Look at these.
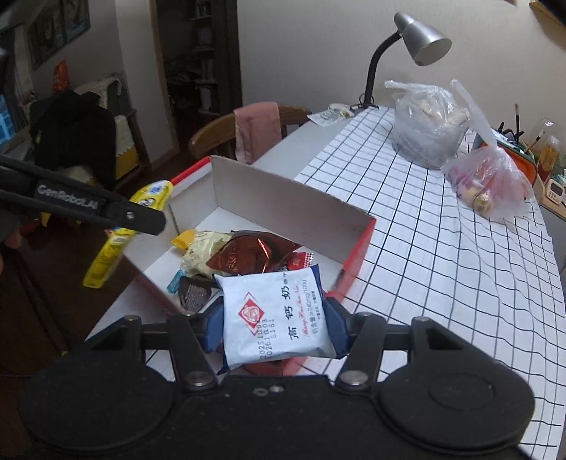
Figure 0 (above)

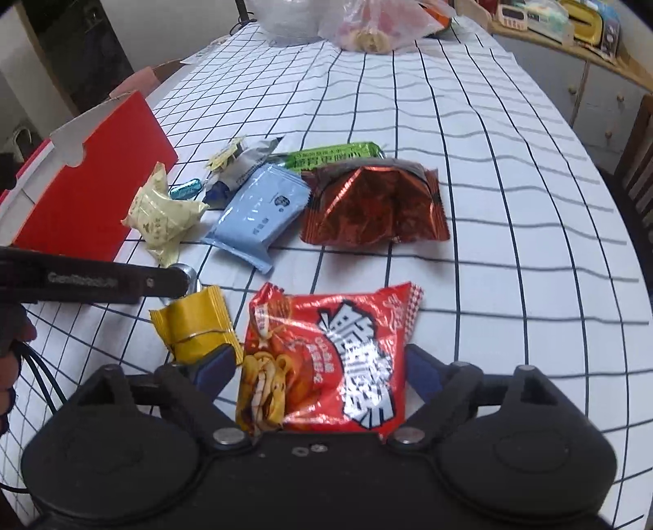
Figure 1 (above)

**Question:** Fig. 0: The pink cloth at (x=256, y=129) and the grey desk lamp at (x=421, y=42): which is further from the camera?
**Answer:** The pink cloth

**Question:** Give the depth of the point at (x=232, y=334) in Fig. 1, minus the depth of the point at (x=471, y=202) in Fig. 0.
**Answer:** -29.5 cm

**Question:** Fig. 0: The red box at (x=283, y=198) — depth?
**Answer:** 37.7 cm

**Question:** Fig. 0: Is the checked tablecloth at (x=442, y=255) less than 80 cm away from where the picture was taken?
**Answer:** Yes

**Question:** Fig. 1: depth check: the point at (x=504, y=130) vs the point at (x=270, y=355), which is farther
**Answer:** The point at (x=504, y=130)

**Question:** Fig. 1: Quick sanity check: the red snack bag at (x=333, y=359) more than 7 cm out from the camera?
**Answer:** Yes

